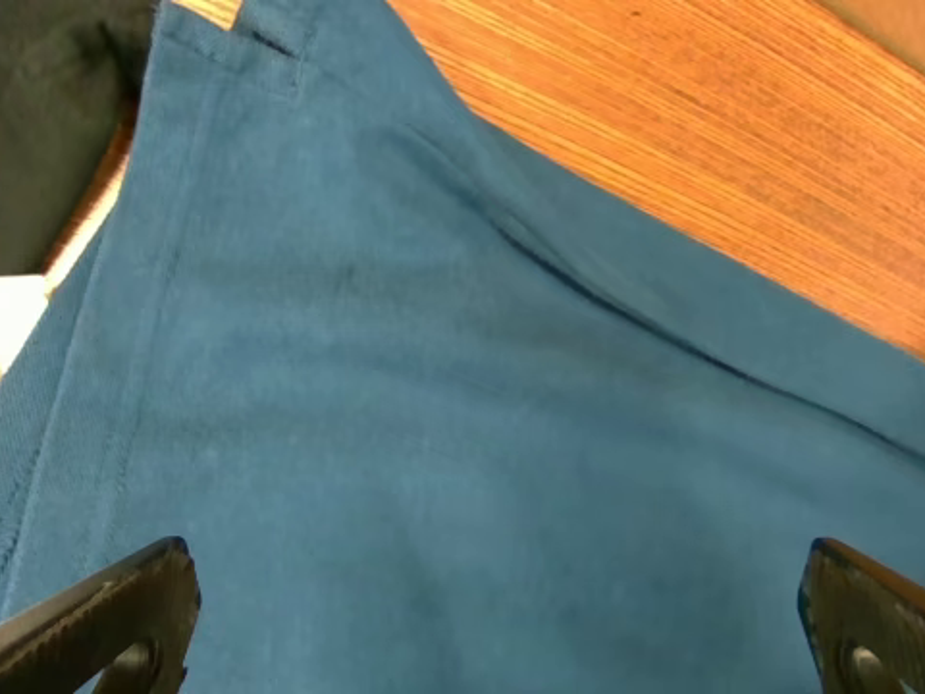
<question>What's the camera depth reading for the black garment at column 12, row 70?
1: 0.178 m
2: 0.334 m</question>
<answer>1</answer>
<question>Relative to my fingertips, how far to the side is the black garment at column 12, row 70?
1: 0.141 m to the left
2: 0.141 m to the right</question>
<answer>1</answer>
